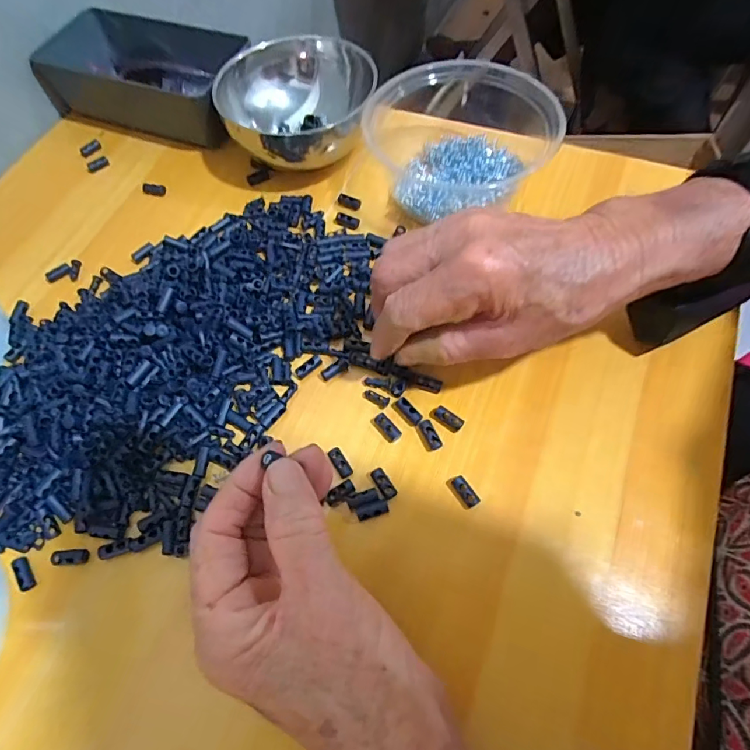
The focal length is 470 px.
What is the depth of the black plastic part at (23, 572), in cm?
26.0
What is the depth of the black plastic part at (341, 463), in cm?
28.0
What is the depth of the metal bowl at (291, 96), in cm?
39.0
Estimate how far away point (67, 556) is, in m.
0.261
